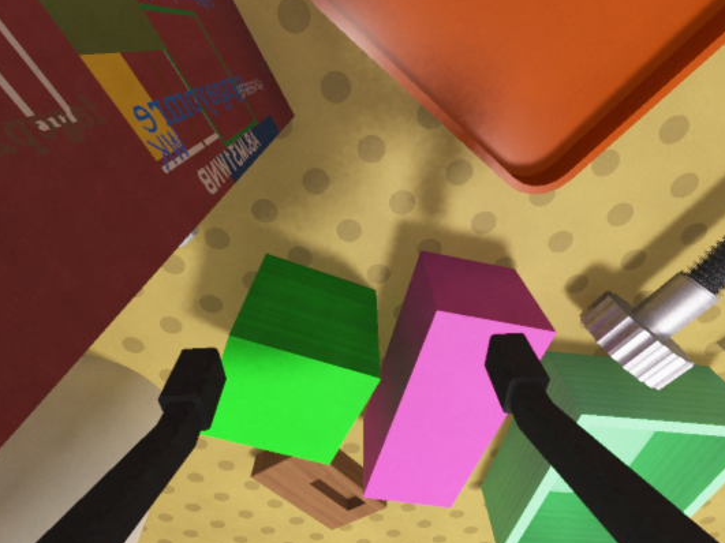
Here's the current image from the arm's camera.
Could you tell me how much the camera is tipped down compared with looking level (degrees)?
About 57 degrees.
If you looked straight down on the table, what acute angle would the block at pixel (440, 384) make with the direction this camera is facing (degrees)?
About 12 degrees.
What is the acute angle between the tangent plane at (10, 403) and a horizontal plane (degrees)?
About 90 degrees.
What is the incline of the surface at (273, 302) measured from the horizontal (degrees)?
About 90 degrees.
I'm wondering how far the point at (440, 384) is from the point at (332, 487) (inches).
About 5.5 inches.
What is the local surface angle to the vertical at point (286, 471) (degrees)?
About 90 degrees.
